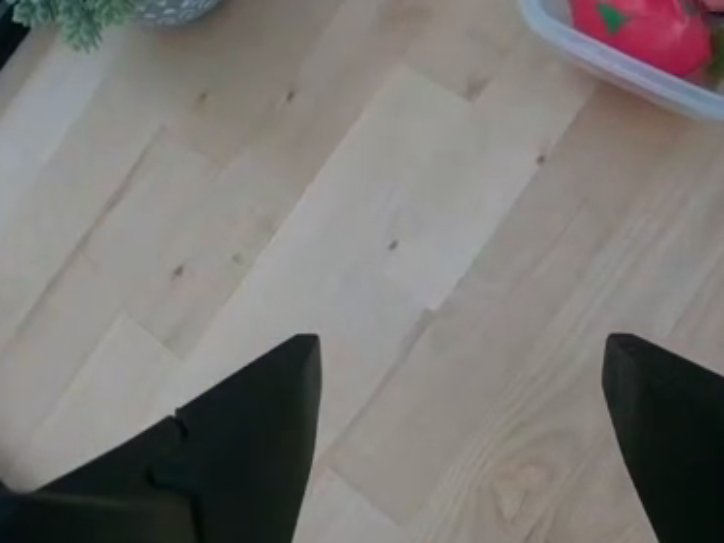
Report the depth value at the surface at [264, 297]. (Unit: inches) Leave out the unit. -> 13.0
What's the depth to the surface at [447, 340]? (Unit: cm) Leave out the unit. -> 30.4
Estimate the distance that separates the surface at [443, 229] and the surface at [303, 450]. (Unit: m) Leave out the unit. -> 0.226
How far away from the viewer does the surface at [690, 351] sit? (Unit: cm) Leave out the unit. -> 27.5
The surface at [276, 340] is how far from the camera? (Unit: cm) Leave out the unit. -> 32.5
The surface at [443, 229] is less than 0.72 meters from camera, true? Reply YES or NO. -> YES
